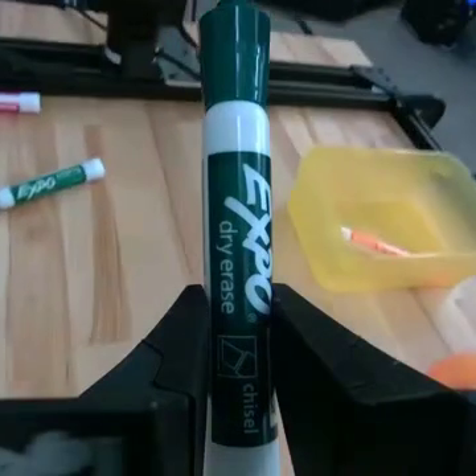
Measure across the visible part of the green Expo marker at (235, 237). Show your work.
True size ≈ 1.5 cm
Edges: (203, 238), (269, 237)
Apparent size = sqrt((269 - 203)^2 + (238 - 237)^2) = 66 px
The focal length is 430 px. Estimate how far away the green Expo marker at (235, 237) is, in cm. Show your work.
Depth = focal length * true size / apparent size = 430 * 1.5 / 66 = 9.8 cm
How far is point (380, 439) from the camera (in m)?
0.05
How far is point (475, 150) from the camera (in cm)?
229.9
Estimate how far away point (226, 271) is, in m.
0.09
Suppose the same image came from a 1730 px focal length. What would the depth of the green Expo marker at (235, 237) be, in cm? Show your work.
Depth = focal length * true size / apparent size = 1730 * 1.5 / 66 = 39.3 cm
